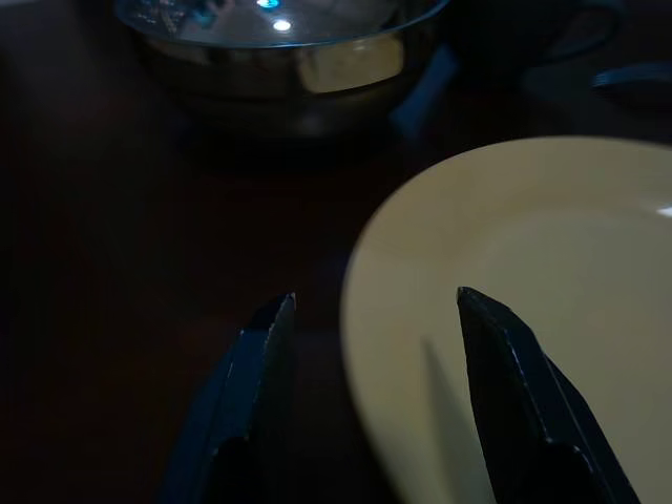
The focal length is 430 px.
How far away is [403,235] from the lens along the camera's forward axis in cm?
17.1

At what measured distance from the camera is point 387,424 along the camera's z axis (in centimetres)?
11.4

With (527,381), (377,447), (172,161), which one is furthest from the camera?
(172,161)

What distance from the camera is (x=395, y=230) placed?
0.170 meters

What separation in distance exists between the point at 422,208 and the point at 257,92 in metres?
0.091

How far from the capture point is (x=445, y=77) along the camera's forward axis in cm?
31.5

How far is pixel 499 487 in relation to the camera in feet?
0.260

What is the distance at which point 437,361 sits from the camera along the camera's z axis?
139 millimetres

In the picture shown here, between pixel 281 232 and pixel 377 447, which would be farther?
pixel 281 232

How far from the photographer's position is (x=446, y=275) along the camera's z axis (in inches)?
6.76

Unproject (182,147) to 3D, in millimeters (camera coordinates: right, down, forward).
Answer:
(-95, -62, 258)

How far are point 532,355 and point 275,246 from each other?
0.456 ft

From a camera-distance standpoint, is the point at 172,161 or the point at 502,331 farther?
the point at 172,161

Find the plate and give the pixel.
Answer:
(546,314)

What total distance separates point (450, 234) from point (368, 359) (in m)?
0.079

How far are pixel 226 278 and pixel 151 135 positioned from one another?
137 mm

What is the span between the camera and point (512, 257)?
183 millimetres

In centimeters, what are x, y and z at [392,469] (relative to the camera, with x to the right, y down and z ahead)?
(1.3, 5.5, 10.6)
